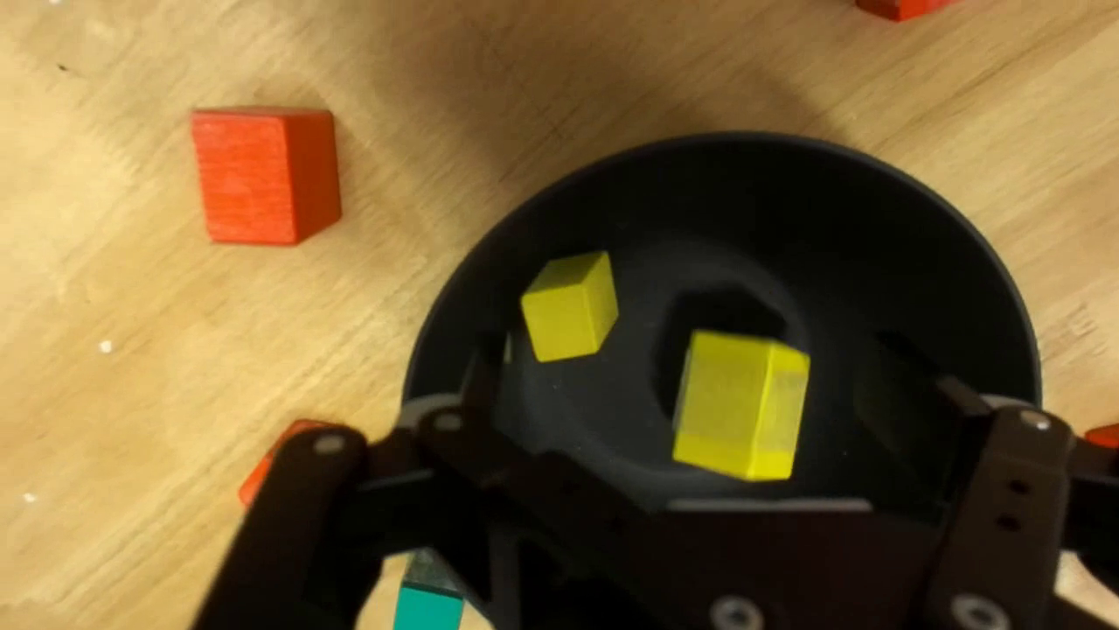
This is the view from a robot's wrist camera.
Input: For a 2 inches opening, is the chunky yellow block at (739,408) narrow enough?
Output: yes
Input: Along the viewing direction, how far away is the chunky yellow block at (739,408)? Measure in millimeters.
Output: About 195 millimeters from the camera.
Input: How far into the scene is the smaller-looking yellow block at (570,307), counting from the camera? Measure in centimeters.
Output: Around 18.8 centimeters.
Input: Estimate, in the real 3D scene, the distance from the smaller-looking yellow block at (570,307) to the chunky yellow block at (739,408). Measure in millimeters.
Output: They're about 60 millimeters apart.
